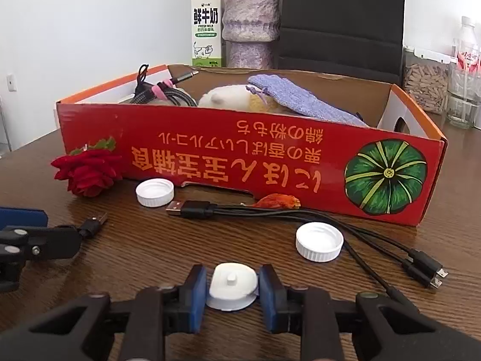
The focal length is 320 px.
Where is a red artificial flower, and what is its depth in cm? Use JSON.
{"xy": [90, 172], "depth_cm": 23.4}
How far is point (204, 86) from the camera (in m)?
0.443
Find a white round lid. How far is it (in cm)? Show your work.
Pixel: (233, 282)
Edges: (228, 310), (239, 263)
Apparent span = sqrt((239 - 228)^2 + (310 - 263)^2) = 48 px
True span: about 2.4 cm
Depth = focal length * true span / apparent span = 320 * 2.4 / 48 = 16.0 cm
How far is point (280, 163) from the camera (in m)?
0.223
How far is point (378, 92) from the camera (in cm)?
37.2
